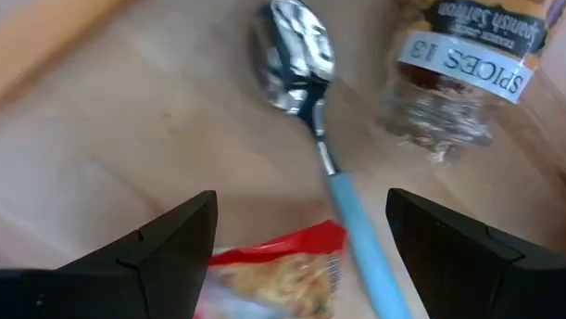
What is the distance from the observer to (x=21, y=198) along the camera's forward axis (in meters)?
0.12

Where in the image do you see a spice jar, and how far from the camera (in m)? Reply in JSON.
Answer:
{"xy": [459, 58], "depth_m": 0.081}

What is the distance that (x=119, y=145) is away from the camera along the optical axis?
119 mm

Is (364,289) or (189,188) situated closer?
(189,188)

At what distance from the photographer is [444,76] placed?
84 mm

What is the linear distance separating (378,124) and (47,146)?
13.2cm

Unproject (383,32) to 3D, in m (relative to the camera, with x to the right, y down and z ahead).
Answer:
(0.037, -0.047, 0.111)

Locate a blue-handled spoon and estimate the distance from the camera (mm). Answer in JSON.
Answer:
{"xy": [309, 92], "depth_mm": 112}

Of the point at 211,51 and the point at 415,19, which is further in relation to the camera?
the point at 211,51

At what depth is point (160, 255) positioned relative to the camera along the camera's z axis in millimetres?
65

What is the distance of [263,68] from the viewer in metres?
0.11

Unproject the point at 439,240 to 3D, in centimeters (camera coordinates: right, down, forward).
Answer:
(4.1, 2.1, 7.8)

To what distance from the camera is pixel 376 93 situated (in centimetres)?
11.7

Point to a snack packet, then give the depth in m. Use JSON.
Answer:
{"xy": [283, 267], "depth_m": 0.114}

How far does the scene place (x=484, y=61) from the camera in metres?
0.08

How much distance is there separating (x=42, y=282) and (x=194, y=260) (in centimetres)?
5.0

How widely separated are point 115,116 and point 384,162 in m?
0.11

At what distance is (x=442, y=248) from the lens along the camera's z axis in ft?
0.26

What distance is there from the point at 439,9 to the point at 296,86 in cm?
4.9

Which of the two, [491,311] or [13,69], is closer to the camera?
[491,311]
